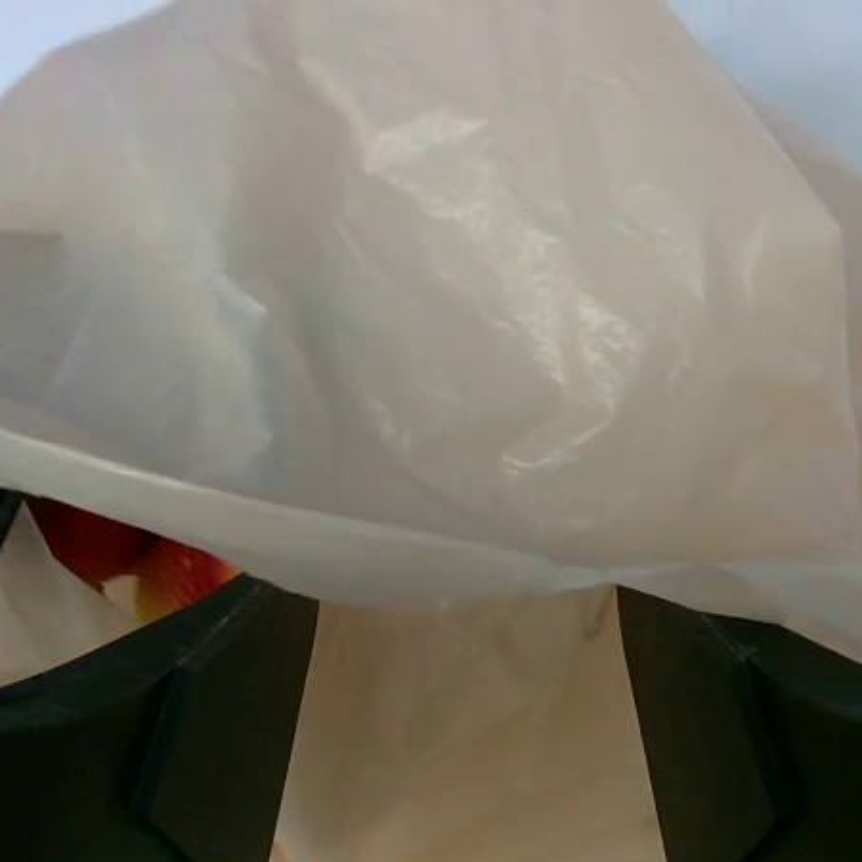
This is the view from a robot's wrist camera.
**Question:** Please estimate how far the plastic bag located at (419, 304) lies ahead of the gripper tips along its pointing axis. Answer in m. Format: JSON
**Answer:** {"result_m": 0.025}

